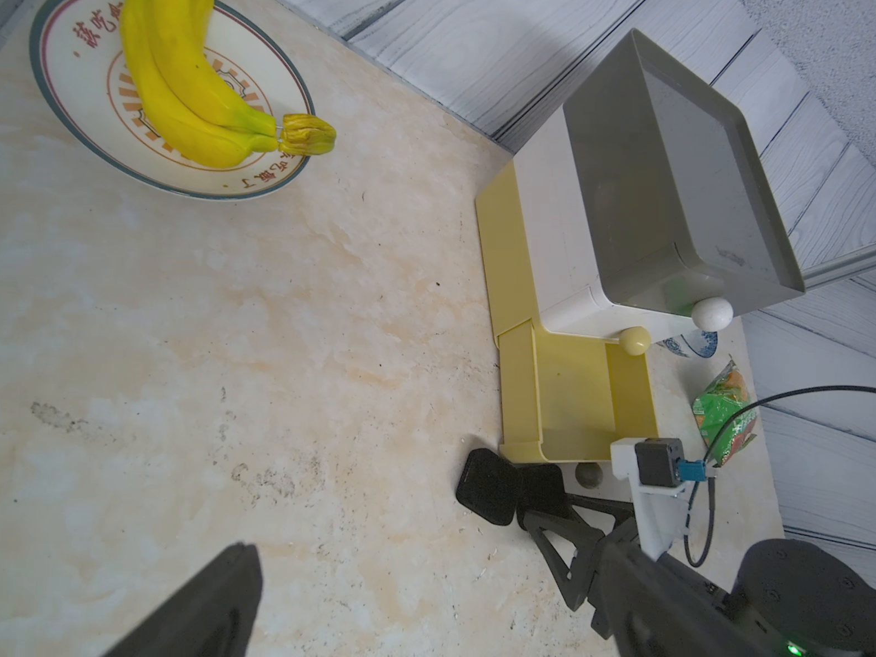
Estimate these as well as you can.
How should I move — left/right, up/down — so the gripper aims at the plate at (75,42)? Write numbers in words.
left twenty-six centimetres; up fifteen centimetres
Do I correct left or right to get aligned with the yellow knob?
right
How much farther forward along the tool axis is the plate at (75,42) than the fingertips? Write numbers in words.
twenty-nine centimetres
